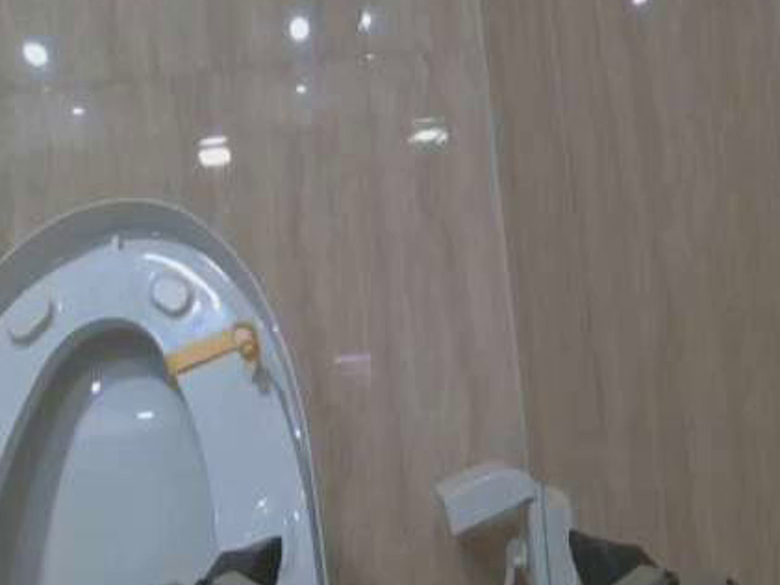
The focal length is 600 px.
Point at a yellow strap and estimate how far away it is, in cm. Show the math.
Location: (241, 341)
Edge pixels: (164, 355), (258, 342)
Apparent span = √((258 - 164)² + (355 - 342)²) = 95 px
Physical span ≈ 8.9 cm
Distance from the camera = focal length · physical span / apparent span = 600 · 8.9 / 95 = 56.2 cm
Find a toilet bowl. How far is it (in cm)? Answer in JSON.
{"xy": [97, 434], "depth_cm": 57.4}
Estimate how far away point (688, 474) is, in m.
0.497
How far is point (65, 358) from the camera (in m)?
0.564
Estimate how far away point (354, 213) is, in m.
0.873
